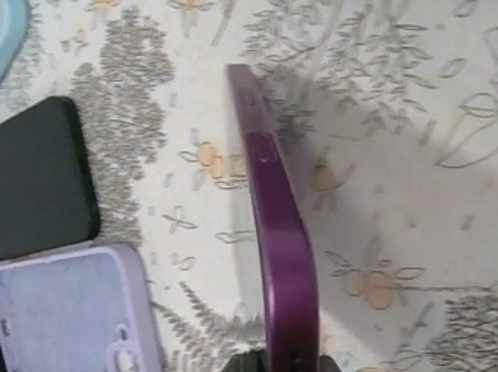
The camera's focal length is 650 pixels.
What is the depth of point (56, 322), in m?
0.356
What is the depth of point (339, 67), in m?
0.203
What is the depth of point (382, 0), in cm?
18.9
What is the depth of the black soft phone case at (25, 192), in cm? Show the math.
Real size ~ 7.0 cm
Opposite edges: (8, 120), (40, 250)
Size in the image = sqrt((40 - 8)**2 + (250 - 120)**2) = 134 px
Depth = focal length * real size / size in the image = 650 * 7.0 / 134 = 34.0 cm
